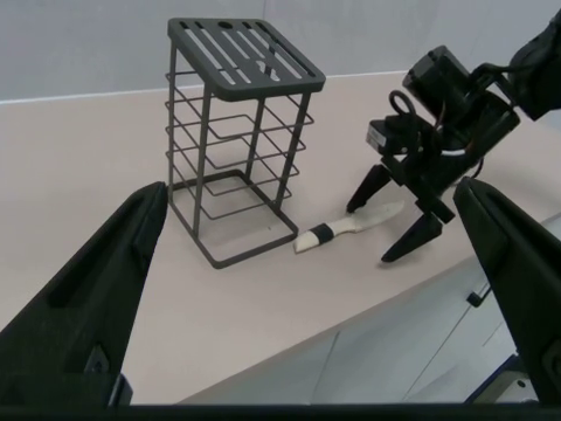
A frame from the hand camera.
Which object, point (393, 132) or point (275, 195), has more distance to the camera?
point (275, 195)
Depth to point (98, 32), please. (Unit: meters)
0.649
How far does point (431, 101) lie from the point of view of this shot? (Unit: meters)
0.428
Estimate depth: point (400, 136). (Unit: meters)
0.423
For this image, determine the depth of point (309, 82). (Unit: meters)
0.351
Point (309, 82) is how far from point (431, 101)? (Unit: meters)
0.163
